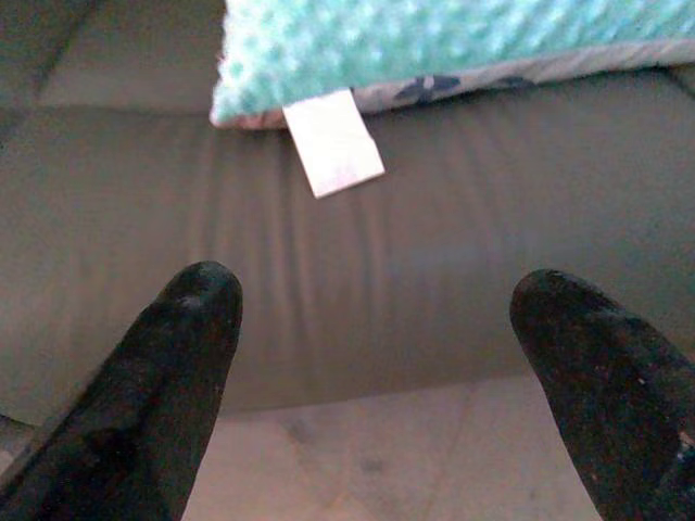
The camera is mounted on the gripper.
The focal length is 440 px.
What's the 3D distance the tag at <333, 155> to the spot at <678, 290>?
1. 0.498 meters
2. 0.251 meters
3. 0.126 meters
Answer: 2
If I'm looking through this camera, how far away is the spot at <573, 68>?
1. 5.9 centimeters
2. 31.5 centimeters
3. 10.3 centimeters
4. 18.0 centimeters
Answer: 2
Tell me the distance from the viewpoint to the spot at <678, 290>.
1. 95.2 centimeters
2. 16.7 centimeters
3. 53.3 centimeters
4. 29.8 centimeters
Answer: 4
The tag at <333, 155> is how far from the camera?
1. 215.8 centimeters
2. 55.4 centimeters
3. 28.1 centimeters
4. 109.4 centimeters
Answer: 3
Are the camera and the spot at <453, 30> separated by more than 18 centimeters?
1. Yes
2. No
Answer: 1
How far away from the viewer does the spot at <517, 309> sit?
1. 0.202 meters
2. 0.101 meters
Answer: 2
